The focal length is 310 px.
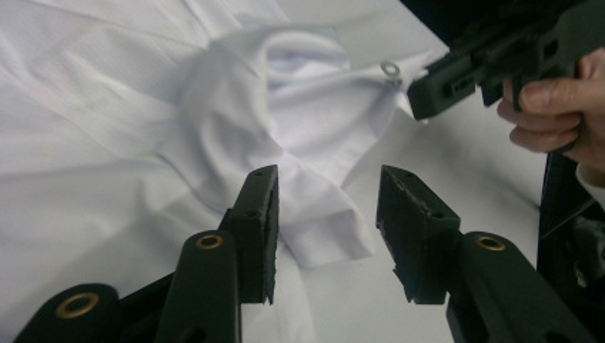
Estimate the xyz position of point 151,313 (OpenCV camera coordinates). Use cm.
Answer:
(-3.1, 2.9, 6.3)

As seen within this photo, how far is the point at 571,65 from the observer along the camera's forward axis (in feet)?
0.629

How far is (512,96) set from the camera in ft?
0.670

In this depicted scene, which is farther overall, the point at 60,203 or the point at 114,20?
the point at 114,20

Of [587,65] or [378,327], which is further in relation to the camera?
[587,65]

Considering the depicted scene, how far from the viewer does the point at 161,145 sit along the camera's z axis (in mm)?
153

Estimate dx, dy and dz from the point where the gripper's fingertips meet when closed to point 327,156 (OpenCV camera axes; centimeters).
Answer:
(0.6, -1.7, 8.4)

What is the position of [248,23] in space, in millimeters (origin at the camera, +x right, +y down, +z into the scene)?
(-43, -117, 245)

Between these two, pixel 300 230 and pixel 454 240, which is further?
pixel 300 230

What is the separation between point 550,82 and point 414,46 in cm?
22.8

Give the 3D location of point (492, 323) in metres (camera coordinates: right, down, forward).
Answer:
(0.032, 0.025, 0.051)

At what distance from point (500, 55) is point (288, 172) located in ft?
0.449

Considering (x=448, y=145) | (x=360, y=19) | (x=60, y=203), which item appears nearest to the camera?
(x=60, y=203)

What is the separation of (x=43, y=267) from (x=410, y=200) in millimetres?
126

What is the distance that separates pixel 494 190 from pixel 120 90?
0.313m

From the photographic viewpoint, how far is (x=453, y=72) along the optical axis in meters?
0.171

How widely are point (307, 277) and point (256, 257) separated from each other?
0.303 ft

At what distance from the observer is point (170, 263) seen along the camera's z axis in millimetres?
129

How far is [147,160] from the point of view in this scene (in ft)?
0.479

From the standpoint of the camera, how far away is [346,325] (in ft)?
0.510

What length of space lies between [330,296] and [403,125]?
17.4 cm

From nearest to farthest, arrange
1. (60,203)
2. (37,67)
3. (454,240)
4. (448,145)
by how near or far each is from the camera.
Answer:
(454,240) → (60,203) → (37,67) → (448,145)

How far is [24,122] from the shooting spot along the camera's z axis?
0.130 metres

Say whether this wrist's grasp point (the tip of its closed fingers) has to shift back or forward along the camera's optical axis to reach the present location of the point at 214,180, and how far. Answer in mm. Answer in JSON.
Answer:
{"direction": "forward", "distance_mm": 32}

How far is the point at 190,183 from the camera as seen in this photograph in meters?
0.148

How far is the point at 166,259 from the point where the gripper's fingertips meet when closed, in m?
0.074

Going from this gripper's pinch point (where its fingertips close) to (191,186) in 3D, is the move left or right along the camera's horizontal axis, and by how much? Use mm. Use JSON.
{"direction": "left", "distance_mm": 63}
